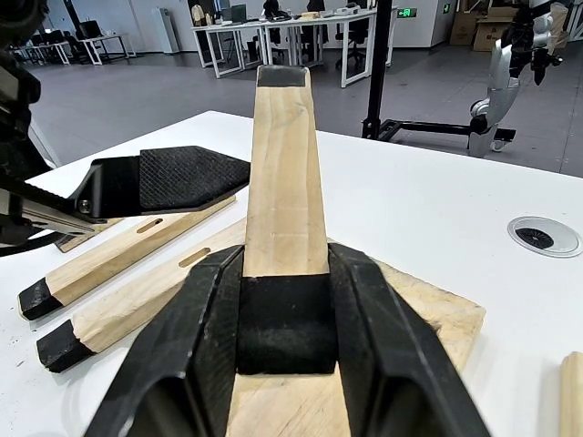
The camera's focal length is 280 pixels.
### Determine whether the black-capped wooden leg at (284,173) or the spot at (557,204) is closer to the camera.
The black-capped wooden leg at (284,173), it seems.

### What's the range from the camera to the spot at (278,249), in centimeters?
About 10 centimeters from the camera.

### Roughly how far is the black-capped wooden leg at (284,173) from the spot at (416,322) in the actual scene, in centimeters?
That's roughly 8 centimeters.

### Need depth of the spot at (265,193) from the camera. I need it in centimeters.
It's 11 centimeters away.

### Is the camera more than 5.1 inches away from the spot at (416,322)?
no

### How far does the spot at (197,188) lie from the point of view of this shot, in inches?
Approximately 5 inches.

